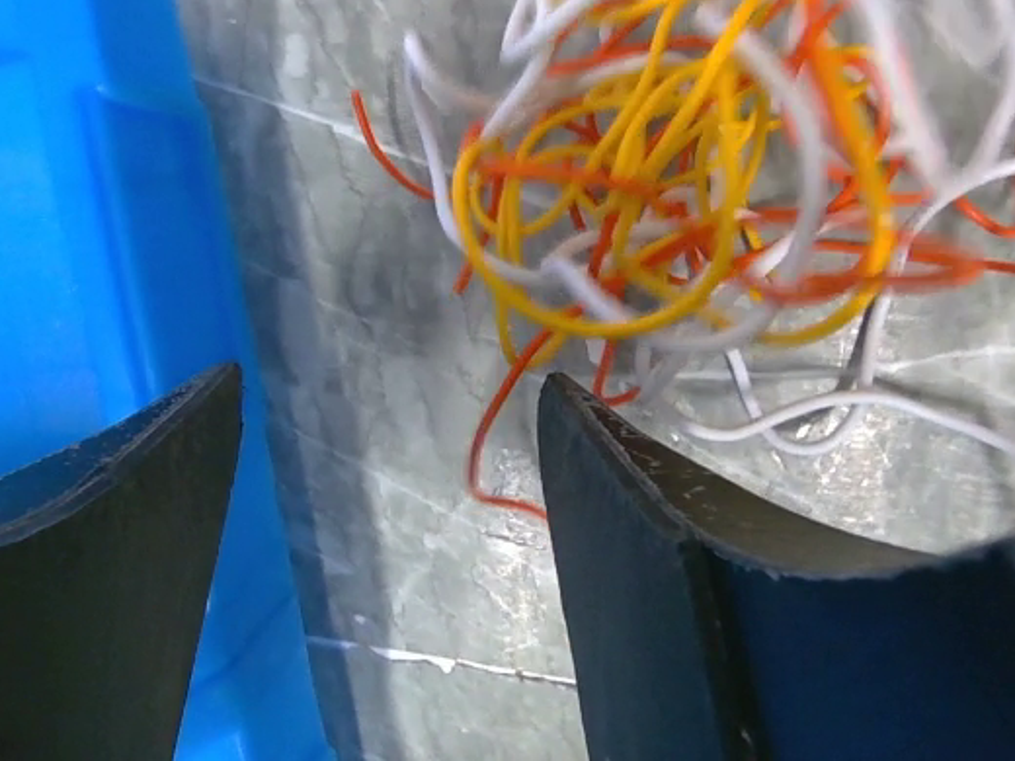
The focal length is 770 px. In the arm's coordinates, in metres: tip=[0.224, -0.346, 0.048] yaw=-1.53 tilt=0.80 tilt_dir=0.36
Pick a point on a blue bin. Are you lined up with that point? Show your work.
Blue bin: pixel (20, 272)
Spot straight below the gripper: (440, 354)
Offset right in the image ≈ -0.122 m
Offset up in the image ≈ 0.016 m
Image right, in the arm's axes = (cos(yaw), sin(yaw)) = (cos(-1.53), sin(-1.53)) = (0.041, -0.999)
Image up, in the arm's axes = (-sin(yaw), cos(yaw)) = (0.999, 0.041)
Move = offset right × image right + offset up × image up = -0.122 × (0.041, -0.999) + 0.016 × (0.999, 0.041) = (0.011, 0.123) m
Target = tip + move = (0.224, -0.346) + (0.011, 0.123) = (0.235, -0.223) m
Distance to move = √(0.011² + 0.123²) = 0.123 m
Lined up (within 0.02 m)? 0.123 ≥ 0.02, so no
